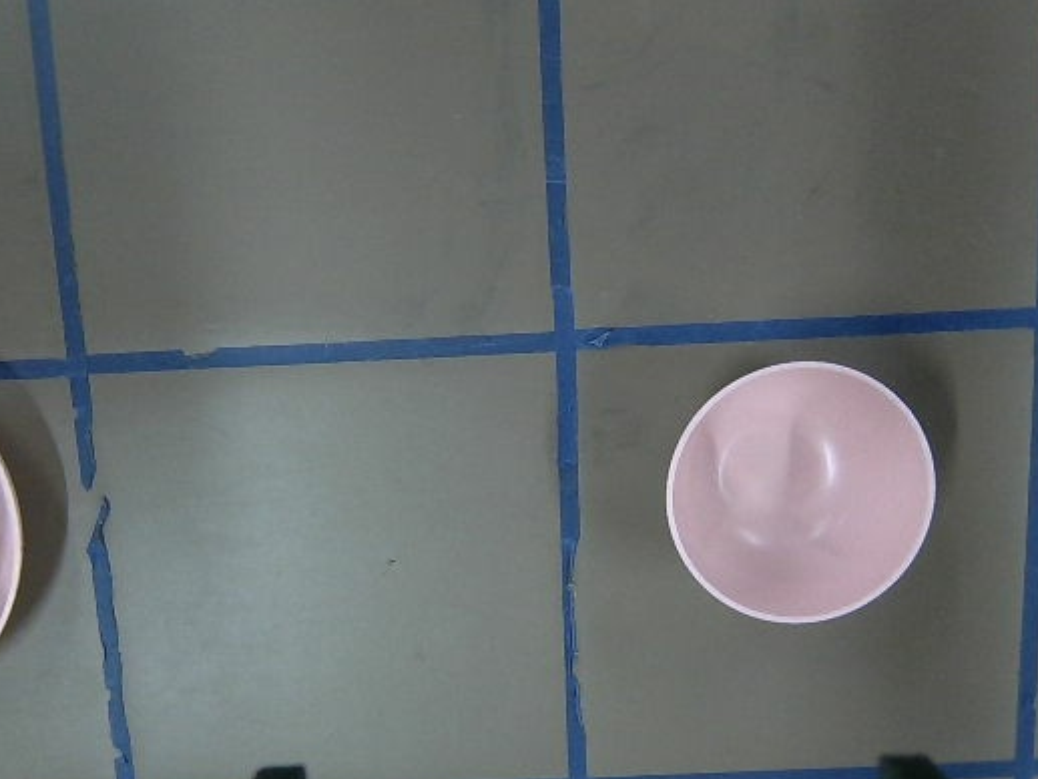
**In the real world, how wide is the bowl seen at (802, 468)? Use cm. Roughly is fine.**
about 12 cm

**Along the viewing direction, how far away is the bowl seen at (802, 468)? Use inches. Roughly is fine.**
about 18 in

